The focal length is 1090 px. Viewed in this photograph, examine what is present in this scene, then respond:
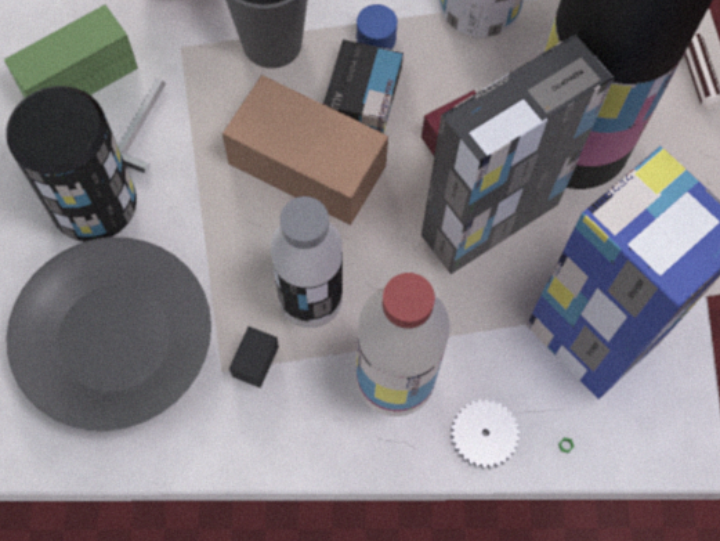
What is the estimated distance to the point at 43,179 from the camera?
28.27 inches

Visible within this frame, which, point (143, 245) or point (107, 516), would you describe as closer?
point (143, 245)

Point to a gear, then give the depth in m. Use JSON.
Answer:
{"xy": [481, 444], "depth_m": 0.757}

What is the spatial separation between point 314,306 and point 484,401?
13.8 centimetres

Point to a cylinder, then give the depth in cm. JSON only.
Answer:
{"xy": [377, 26], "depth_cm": 86.3}

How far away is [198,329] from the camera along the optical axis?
779mm

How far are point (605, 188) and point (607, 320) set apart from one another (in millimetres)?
192

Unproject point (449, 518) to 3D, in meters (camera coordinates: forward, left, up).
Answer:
(1.458, -0.121, -0.332)

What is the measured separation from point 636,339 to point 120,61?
0.45 meters

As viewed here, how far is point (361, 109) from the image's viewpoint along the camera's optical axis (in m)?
0.84

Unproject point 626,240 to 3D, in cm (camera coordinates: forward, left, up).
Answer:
(60.6, -14.9, 1.7)

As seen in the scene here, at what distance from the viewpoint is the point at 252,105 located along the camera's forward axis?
0.81 m

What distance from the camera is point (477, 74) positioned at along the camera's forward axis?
2.879 ft

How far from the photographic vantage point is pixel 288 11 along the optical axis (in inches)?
31.38

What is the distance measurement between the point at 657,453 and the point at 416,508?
2.404 feet

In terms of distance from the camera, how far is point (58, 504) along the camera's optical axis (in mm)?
1458

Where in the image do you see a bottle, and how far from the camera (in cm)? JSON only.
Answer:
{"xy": [640, 0], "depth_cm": 62.1}

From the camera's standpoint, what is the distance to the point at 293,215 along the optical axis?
67.3 centimetres
